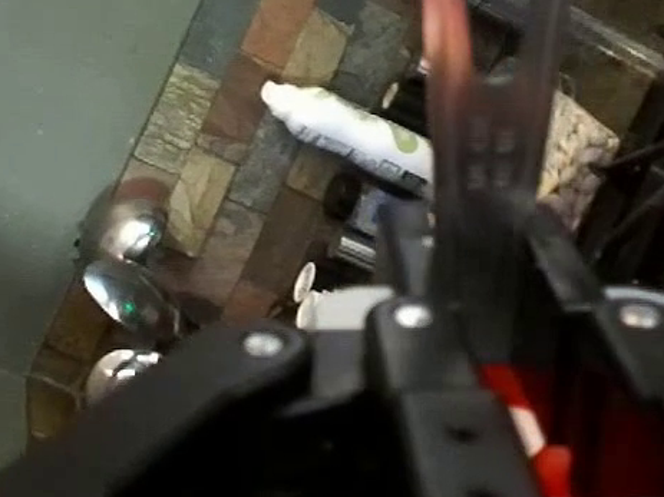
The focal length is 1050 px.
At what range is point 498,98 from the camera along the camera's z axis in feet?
0.495

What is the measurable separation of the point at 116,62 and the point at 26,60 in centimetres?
8.2

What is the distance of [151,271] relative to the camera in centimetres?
95.7

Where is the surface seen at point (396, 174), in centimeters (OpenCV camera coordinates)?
(5.9, -7.1, 98.4)

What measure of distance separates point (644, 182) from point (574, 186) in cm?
11.2

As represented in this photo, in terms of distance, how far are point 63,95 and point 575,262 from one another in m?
0.862

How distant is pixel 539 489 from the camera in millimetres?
93

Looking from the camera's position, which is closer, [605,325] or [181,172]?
[605,325]

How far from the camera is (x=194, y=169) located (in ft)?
3.203

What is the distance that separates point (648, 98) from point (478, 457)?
698 mm

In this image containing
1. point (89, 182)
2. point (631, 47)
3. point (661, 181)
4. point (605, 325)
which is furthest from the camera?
point (89, 182)

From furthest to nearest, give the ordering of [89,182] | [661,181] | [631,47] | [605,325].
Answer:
[89,182] > [631,47] > [661,181] > [605,325]

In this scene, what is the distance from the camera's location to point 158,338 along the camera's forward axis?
2.962 ft

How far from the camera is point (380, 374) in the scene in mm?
116

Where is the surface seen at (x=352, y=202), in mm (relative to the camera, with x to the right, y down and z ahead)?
(18, -45, 1004)

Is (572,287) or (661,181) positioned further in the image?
(661,181)

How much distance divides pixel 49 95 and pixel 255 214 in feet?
0.728

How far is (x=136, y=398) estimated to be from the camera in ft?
0.359

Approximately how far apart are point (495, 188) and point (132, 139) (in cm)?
85.0

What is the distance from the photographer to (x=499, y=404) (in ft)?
0.342

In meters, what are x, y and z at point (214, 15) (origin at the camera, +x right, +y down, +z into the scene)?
(-0.110, -0.219, 0.964)

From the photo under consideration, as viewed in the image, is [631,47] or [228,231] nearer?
[631,47]

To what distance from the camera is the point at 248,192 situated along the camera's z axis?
99.2 centimetres
